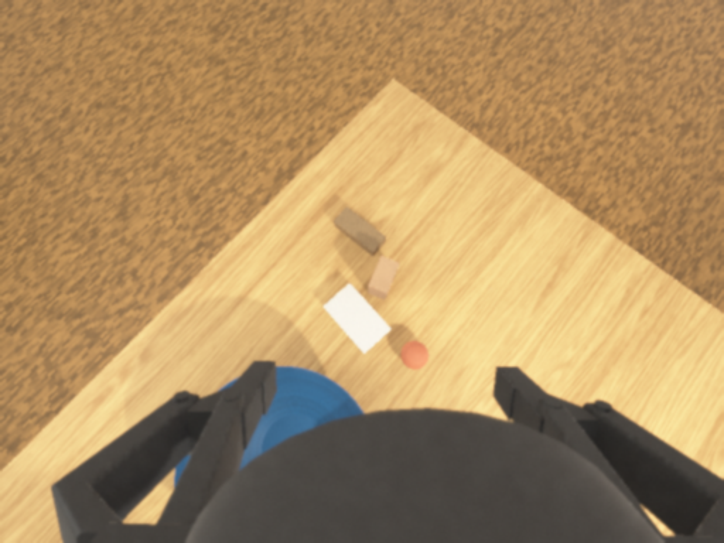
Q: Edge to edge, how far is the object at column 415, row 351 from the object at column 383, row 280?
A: about 6.2 cm
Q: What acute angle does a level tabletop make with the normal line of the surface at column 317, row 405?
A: about 50°
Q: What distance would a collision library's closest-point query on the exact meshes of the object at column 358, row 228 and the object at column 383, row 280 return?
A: about 1.7 cm
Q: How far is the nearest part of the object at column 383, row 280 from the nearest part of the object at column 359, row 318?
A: about 1.1 cm
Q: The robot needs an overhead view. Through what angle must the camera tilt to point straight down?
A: about 13°
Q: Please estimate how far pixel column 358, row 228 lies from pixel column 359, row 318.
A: about 12.0 cm
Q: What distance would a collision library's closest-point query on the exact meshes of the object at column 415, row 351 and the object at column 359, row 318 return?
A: about 2.5 cm
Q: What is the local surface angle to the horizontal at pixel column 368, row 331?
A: about 0°
